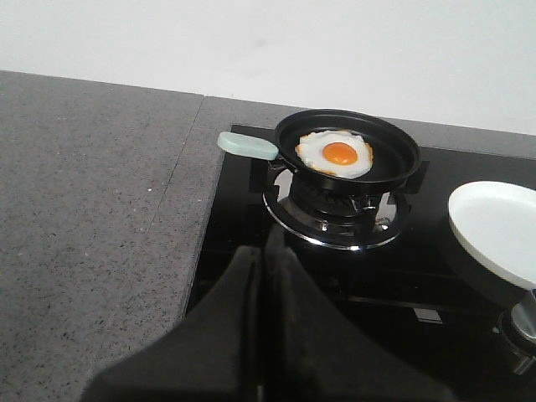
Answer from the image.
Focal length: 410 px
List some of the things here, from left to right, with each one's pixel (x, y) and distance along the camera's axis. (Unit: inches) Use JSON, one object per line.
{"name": "fried egg", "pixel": [344, 154], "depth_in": 18.2}
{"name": "black frying pan", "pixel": [396, 155], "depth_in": 19.2}
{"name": "black gas stove", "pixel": [413, 290], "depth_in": 16.3}
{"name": "white plate", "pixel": [495, 222], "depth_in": 20.1}

